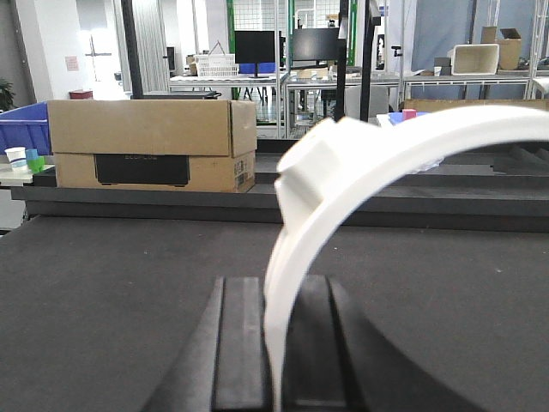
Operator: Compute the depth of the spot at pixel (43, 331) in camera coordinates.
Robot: approximately 65.3 centimeters
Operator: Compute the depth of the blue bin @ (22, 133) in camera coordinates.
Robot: approximately 166.3 centimeters
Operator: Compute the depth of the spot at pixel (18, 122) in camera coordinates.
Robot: approximately 165.1 centimeters
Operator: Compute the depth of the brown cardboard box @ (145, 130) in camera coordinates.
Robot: approximately 99.4 centimeters
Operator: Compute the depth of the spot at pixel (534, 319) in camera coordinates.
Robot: approximately 64.1 centimeters
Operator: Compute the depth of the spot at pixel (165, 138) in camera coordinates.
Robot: approximately 99.1 centimeters
